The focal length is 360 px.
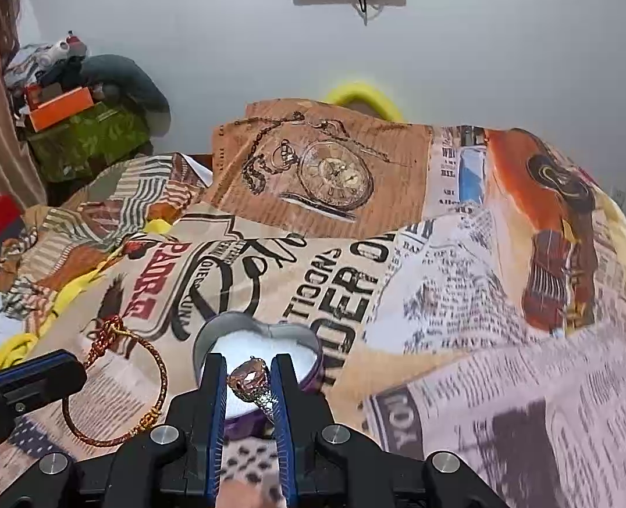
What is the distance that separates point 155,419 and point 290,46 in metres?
1.383

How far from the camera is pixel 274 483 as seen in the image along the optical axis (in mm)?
177

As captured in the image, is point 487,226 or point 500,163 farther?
point 500,163

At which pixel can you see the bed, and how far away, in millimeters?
(516,387), 226 millimeters

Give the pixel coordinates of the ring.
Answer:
[246, 378]

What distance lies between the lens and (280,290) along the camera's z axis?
344 mm

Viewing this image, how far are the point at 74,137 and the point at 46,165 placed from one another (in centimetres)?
31.8

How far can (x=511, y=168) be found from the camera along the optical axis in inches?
23.35

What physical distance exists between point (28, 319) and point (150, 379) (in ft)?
1.673

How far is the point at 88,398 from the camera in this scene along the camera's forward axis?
238 millimetres

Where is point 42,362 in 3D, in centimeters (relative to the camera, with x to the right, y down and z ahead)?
(-12.6, 5.1, 12.9)

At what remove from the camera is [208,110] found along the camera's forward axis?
1513mm

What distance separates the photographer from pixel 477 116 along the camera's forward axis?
1219mm

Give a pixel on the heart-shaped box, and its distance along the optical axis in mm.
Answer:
(255, 341), 280 mm

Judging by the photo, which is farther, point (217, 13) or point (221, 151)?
point (217, 13)

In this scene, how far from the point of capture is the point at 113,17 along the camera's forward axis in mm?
1260

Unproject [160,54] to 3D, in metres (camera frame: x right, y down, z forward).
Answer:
(-0.649, -0.939, 1.367)

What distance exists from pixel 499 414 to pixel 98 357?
34.2 cm

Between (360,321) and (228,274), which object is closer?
(360,321)

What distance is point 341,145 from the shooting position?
0.624 m
